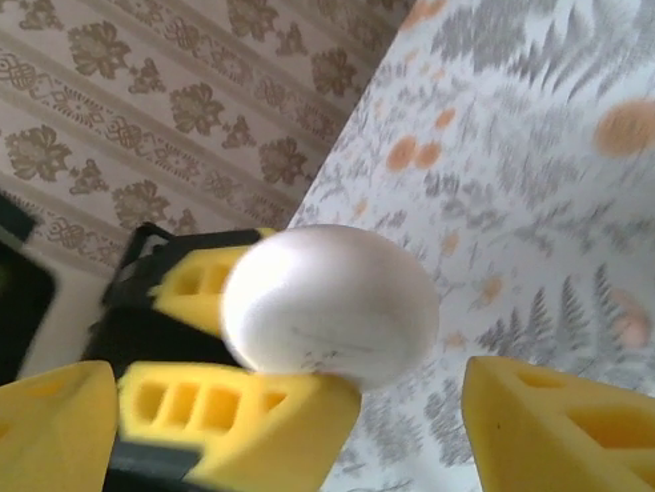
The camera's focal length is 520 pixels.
Suppose the small pinkish blob @ 629,327 and a cup placed at the exact middle of the image trade positions. Which way does the small pinkish blob @ 629,327 travel, left or right?
Left
If this image were spun half a turn, would the gripper appear right of the small pinkish blob @ 629,327?
Yes
